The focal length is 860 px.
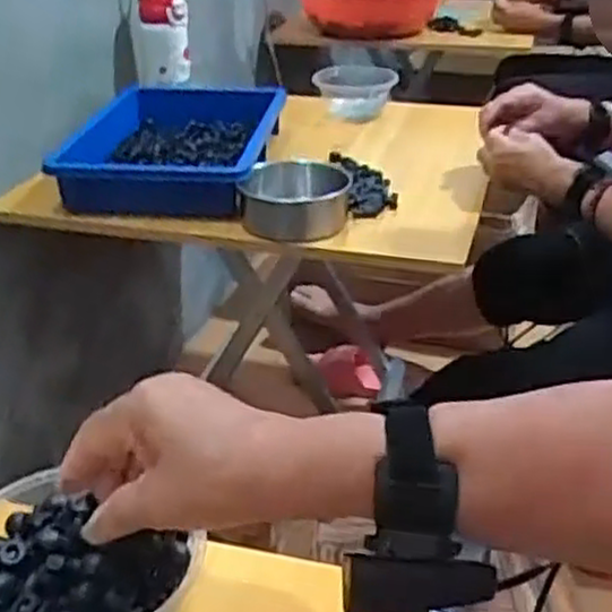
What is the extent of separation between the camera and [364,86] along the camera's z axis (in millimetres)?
1365

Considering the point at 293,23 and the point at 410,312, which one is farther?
the point at 293,23

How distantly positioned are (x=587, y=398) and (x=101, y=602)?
26.2cm

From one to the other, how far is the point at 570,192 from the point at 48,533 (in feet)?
2.489

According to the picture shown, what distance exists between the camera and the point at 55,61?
1.356 meters

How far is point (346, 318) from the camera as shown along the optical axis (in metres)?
1.554

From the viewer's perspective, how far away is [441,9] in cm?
195.8

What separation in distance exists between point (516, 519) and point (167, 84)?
1.086 m

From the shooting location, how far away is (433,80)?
7.569 ft

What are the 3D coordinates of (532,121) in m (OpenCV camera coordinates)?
(0.297, -0.242, 1.133)

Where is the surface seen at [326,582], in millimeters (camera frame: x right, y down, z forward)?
(12, 167, 520)

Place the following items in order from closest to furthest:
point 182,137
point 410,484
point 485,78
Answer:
point 410,484
point 182,137
point 485,78

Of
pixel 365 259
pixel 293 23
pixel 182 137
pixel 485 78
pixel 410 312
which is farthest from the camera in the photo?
pixel 485 78

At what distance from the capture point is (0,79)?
1.402 m

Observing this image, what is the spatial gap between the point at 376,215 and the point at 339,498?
2.202ft

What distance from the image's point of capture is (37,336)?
1213 mm

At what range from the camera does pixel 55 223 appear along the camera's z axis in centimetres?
105.0

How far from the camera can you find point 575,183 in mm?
1011

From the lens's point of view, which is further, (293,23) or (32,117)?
(293,23)

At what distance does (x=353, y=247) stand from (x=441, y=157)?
600mm

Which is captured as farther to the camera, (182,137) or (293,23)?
(293,23)

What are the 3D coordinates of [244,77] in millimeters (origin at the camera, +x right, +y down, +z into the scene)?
(-126, -471, 1775)

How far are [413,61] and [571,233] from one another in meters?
1.041
